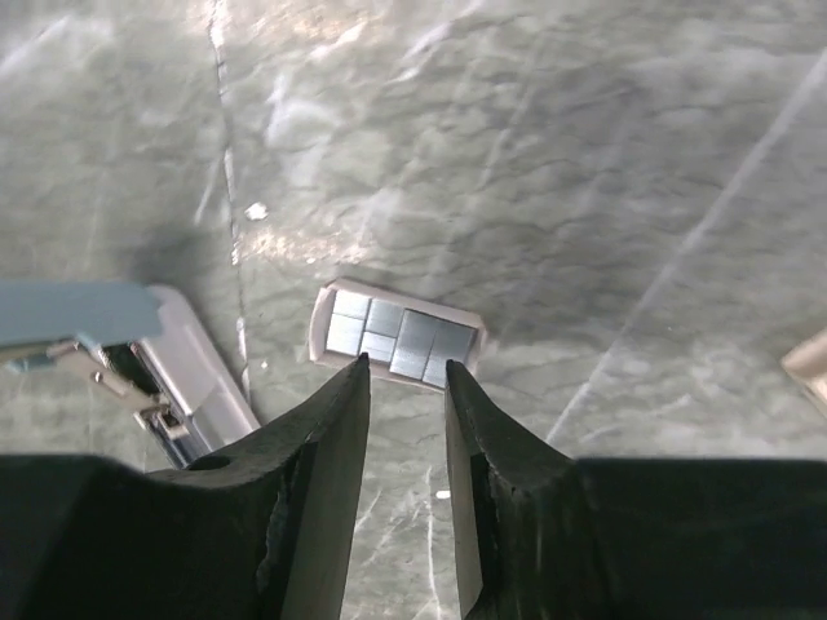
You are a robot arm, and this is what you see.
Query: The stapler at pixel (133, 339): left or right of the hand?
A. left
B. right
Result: A
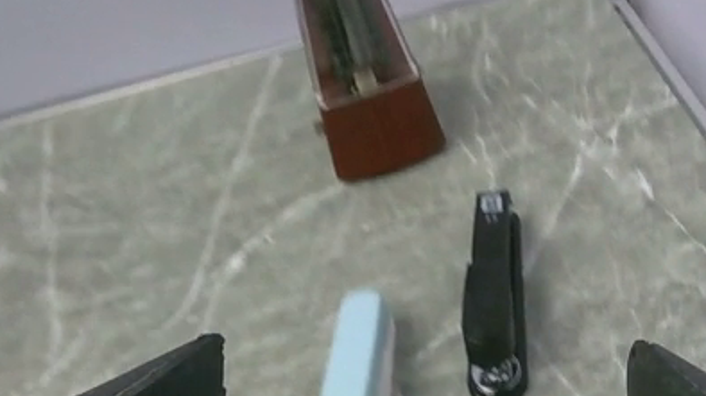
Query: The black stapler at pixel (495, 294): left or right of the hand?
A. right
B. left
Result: A
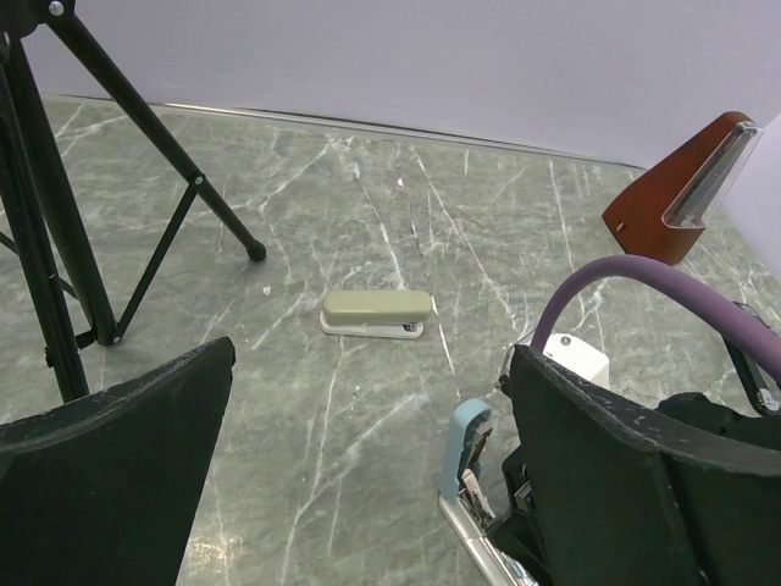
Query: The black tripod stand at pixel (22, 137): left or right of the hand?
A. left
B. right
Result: A
